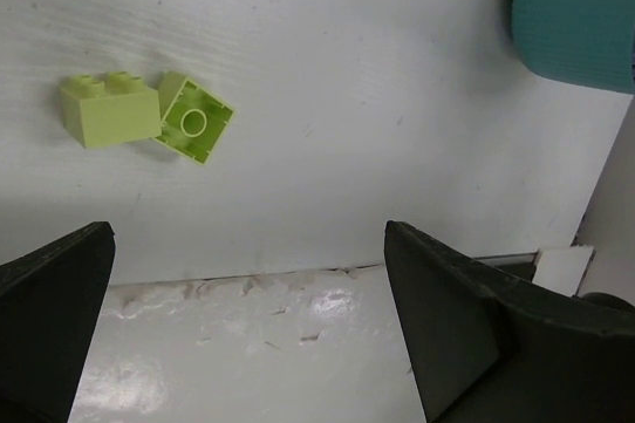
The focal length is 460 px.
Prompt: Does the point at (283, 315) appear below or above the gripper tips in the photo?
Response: below

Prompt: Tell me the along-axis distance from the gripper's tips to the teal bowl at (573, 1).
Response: 19.6 cm

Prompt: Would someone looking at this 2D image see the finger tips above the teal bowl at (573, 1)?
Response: no

